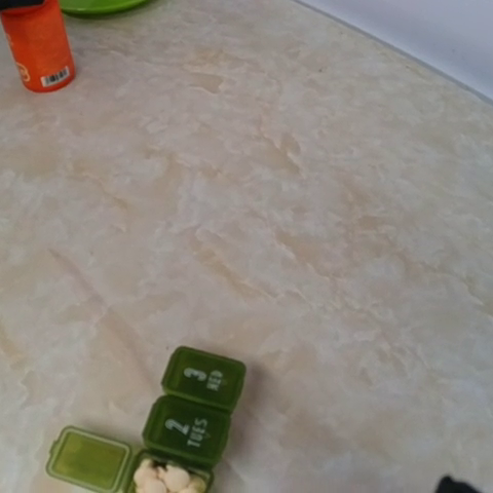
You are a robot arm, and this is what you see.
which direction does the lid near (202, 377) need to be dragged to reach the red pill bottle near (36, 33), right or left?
left
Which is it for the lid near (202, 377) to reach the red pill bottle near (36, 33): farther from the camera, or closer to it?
farther
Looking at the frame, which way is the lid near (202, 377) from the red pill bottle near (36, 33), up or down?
down
